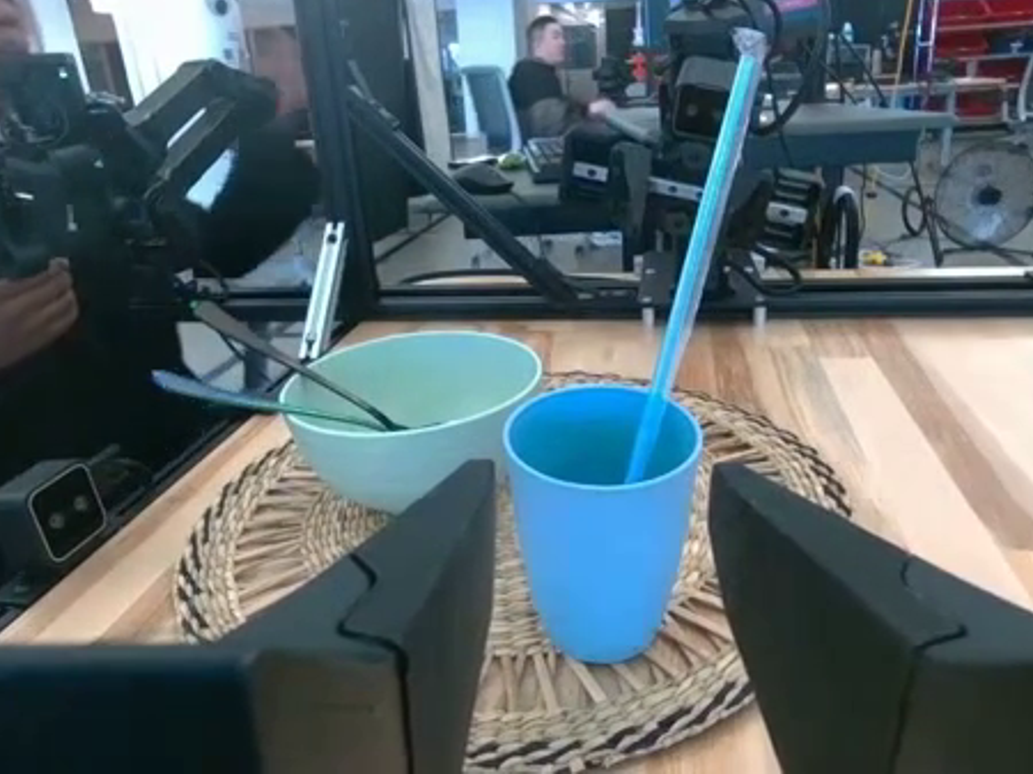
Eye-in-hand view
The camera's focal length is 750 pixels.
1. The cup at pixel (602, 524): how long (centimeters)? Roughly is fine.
12
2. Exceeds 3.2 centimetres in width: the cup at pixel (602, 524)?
yes
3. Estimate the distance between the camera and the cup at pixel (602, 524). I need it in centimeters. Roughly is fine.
27
